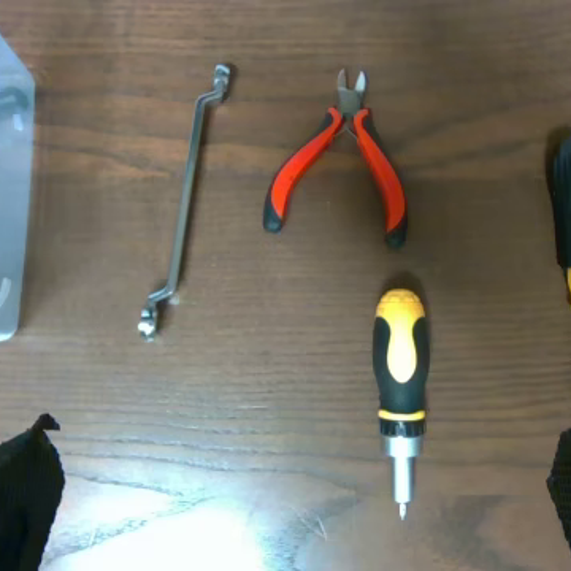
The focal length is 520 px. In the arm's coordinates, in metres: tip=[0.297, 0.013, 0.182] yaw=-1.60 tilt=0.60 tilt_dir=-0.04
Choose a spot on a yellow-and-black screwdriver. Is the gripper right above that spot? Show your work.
Yellow-and-black screwdriver: pixel (398, 324)
Where the gripper would land: (298, 406)
Gap right in the picture: about 0.050 m
Gap up in the picture: about 0.043 m
Picture right, in the arm's axes = (cos(yaw), sin(yaw)) = (cos(-1.60), sin(-1.60)) = (-0.029, -1.000)
Picture up, in the arm's axes = (-sin(yaw), cos(yaw)) = (1.000, -0.029)
Move = gap right * picture right + gap up * picture up = 0.050 * (-0.029, -1.000) + 0.043 * (1.000, -0.029) = (0.042, -0.051) m
Target = tip + move = (0.297, 0.013) + (0.042, -0.051) = (0.339, -0.038) m
Distance to move = sqrt(0.042^2 + (-0.051)^2) = 0.066 m
Lined up (within 0.02 m)? 0.066 >= 0.02, so no
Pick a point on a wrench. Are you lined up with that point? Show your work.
Wrench: pixel (216, 95)
Where the gripper would land: (298, 406)
Gap right in the picture: about -0.051 m
Gap up in the picture: about 0.180 m
Picture right, in the arm's axes = (cos(yaw), sin(yaw)) = (cos(-1.60), sin(-1.60)) = (-0.029, -1.000)
Picture up, in the arm's axes = (-sin(yaw), cos(yaw)) = (1.000, -0.029)
Move = gap right * picture right + gap up * picture up = -0.051 * (-0.029, -1.000) + 0.180 * (1.000, -0.029) = (0.181, 0.046) m
Target = tip + move = (0.297, 0.013) + (0.181, 0.046) = (0.478, 0.059) m
Distance to move = sqrt(0.181^2 + 0.046^2) = 0.187 m
Lined up (within 0.02 m)? 0.187 >= 0.02, so no
